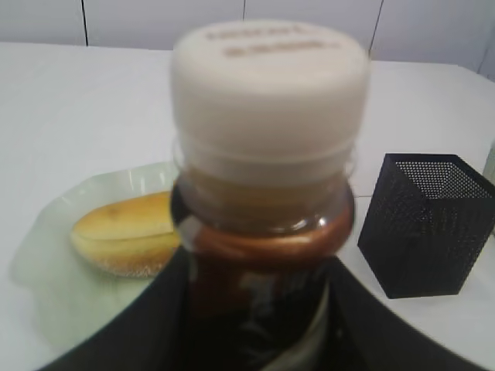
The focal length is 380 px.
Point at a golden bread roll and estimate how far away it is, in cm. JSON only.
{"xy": [128, 237], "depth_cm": 29.7}
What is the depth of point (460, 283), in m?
0.34
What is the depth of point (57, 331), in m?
0.23
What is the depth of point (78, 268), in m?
0.30
